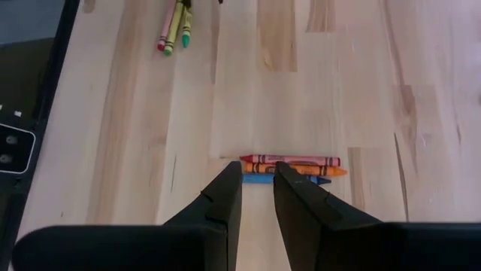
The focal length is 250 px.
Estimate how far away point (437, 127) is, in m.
0.225
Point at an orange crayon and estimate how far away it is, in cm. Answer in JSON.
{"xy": [314, 170], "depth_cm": 21.9}
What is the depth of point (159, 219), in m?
0.227
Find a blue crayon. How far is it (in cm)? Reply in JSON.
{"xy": [264, 179], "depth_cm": 22.2}
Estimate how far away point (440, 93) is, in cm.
23.3
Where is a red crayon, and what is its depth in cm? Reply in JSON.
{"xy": [266, 159], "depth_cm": 22.7}
